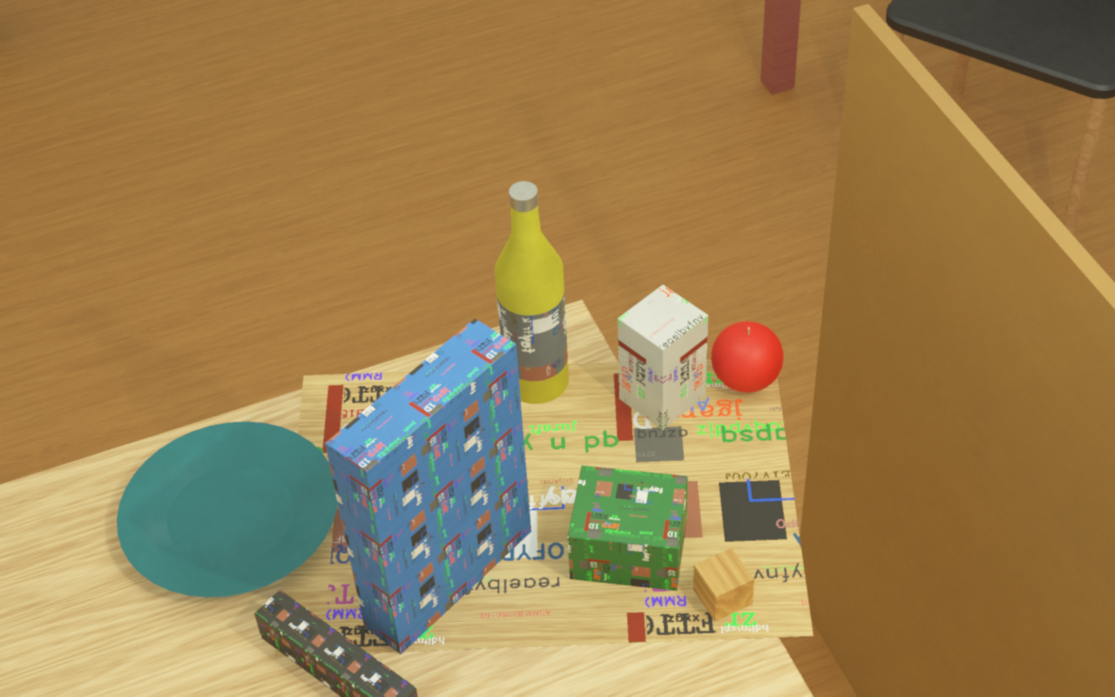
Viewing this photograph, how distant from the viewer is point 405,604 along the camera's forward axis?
1.81 meters

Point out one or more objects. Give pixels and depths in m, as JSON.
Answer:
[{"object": "box", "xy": [433, 483], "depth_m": 1.734}, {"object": "bottle", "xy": [532, 301], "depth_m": 1.952}]

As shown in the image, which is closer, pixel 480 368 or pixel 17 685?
pixel 480 368

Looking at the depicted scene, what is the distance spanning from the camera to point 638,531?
185.3 centimetres

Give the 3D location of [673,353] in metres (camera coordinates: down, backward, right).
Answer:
(0.005, -1.965, 0.128)

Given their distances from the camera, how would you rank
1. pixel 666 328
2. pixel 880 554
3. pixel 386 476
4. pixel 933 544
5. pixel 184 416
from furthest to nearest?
pixel 184 416
pixel 880 554
pixel 933 544
pixel 666 328
pixel 386 476

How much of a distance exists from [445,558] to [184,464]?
37.6 cm

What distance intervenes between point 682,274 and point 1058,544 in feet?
4.96

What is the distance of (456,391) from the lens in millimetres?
1690

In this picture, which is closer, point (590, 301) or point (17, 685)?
point (17, 685)

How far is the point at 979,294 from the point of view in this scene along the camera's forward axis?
6.438ft

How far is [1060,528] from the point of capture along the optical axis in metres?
1.95

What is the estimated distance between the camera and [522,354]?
2.02m

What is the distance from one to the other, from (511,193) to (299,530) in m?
0.44

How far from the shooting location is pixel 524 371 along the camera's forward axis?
2039 millimetres

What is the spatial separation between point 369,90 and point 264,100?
22.6 centimetres

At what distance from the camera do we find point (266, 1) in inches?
159.15

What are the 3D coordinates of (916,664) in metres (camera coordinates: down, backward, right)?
(0.440, -2.480, 0.501)
